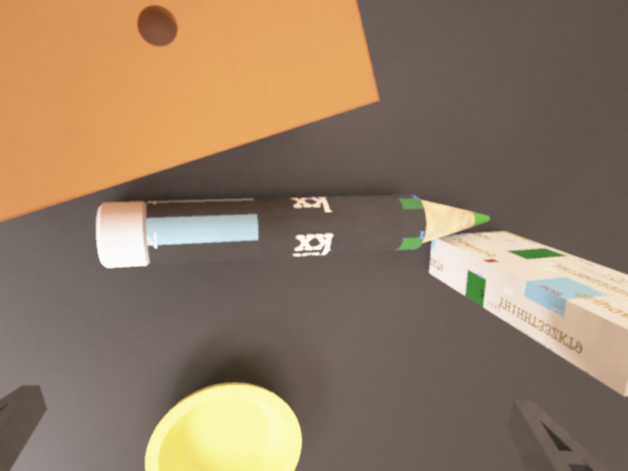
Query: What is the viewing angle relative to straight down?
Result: 21 deg
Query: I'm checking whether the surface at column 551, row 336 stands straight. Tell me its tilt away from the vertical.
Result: 0 deg
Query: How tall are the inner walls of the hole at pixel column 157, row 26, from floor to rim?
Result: 7 millimeters
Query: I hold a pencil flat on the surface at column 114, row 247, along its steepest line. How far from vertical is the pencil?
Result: 81 deg
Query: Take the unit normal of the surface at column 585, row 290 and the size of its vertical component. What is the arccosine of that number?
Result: 90 deg
